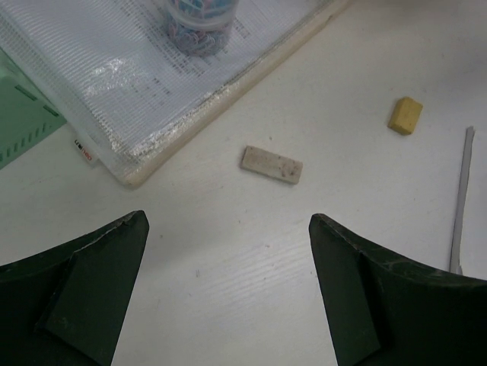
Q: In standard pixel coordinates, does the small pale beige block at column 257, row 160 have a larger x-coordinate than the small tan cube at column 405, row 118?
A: no
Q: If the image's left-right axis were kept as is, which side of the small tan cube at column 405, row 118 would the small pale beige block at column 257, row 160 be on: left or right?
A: left
